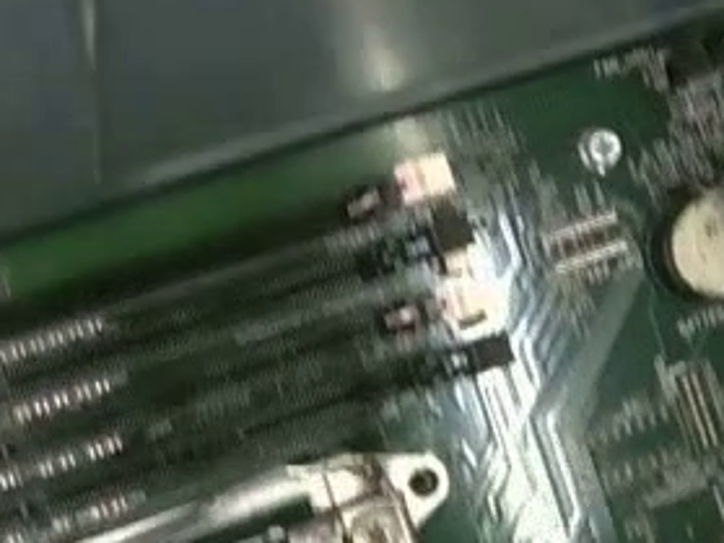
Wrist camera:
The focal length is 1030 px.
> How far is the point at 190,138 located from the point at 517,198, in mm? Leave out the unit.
67
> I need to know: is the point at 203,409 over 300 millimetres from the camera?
No
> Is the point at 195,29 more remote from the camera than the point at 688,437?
No
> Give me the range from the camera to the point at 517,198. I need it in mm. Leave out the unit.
197
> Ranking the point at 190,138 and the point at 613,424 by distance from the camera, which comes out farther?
point at 613,424
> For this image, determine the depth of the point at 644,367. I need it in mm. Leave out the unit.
199
